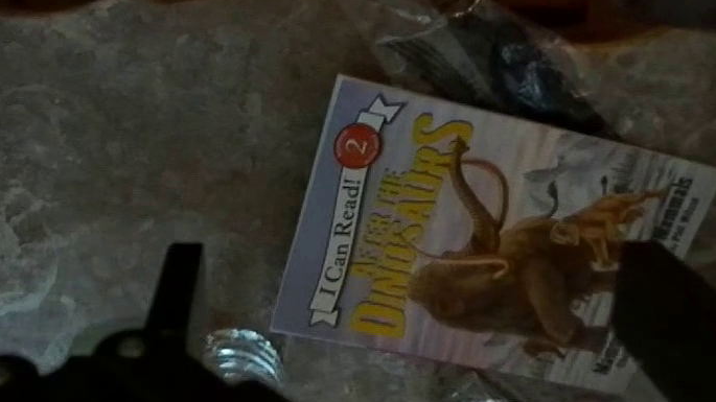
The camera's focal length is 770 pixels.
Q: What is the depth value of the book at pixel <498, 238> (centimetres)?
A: 45.3 centimetres, roughly.
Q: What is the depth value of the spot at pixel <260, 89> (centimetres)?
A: 44.2 centimetres, roughly.
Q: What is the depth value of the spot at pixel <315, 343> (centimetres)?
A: 47.7 centimetres, roughly.
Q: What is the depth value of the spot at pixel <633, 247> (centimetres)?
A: 16.4 centimetres, roughly.
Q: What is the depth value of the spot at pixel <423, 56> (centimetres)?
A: 40.6 centimetres, roughly.
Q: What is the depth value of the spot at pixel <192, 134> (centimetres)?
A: 45.0 centimetres, roughly.
